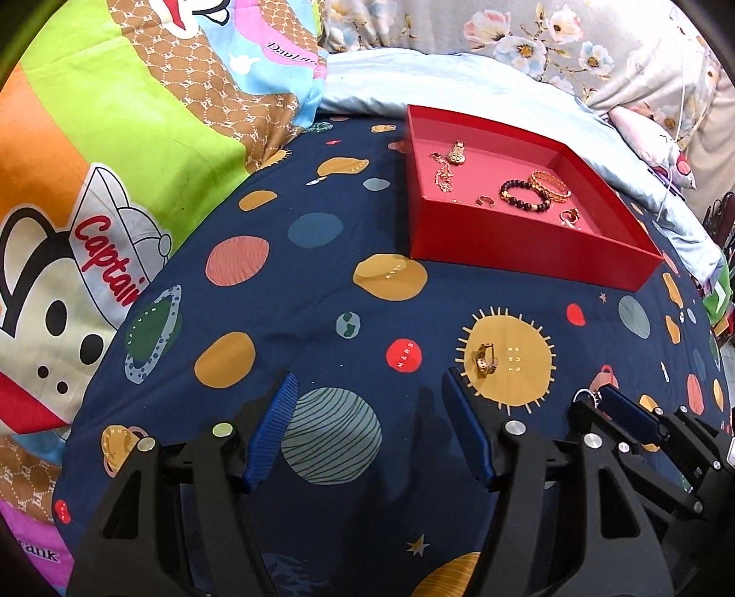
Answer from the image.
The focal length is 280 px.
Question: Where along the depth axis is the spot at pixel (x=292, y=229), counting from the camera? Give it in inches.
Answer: 8.1 in.

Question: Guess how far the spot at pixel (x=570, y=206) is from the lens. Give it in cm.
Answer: 26.5 cm.

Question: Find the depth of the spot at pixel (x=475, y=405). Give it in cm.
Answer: 8.8 cm.

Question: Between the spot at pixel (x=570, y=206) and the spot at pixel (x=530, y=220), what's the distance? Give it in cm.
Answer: 19.5 cm.

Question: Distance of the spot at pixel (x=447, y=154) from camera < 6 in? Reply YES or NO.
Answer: NO.

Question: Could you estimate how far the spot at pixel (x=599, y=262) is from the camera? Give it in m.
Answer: 0.167 m.

